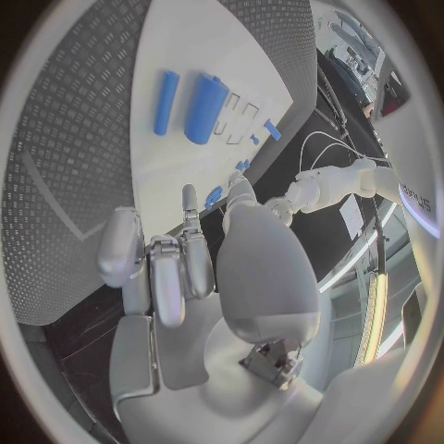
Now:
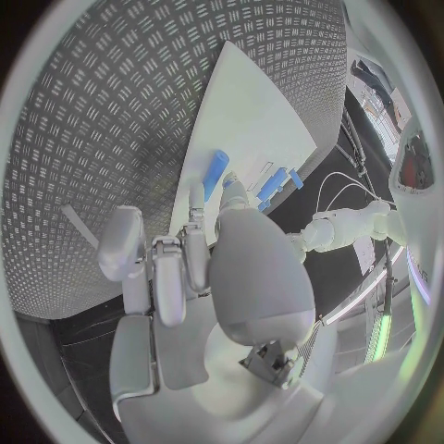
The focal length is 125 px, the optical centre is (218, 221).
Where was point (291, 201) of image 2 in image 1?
[274, 168]
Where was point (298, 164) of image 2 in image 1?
[275, 116]
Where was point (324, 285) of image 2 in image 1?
[314, 250]
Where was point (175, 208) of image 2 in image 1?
[135, 153]
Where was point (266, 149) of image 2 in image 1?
[232, 83]
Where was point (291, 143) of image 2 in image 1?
[262, 84]
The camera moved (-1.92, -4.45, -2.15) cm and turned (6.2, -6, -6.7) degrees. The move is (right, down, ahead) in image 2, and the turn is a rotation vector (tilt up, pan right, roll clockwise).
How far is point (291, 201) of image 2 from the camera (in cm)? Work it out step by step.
In image 1: (274, 168)
Lens distortion: too large to triangulate
Depth by eye ≈ 78.8 cm
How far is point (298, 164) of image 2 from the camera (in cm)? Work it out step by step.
In image 1: (275, 116)
Lens distortion: too large to triangulate
Depth by eye ≈ 29.0 cm
